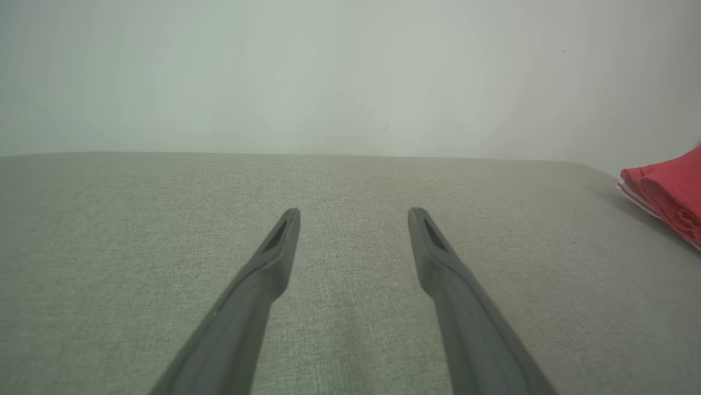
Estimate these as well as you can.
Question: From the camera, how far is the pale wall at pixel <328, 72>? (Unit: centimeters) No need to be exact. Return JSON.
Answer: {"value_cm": 47}

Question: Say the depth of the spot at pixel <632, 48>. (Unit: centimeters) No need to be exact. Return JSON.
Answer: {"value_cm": 60}

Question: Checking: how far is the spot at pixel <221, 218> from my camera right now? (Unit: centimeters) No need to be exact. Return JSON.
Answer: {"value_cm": 22}

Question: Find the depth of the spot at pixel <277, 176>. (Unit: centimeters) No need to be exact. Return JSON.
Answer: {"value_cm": 30}

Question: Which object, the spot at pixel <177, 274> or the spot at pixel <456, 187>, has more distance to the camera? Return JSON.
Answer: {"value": "spot at pixel <456, 187>"}

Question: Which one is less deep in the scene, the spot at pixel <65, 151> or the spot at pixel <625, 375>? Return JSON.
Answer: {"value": "spot at pixel <625, 375>"}

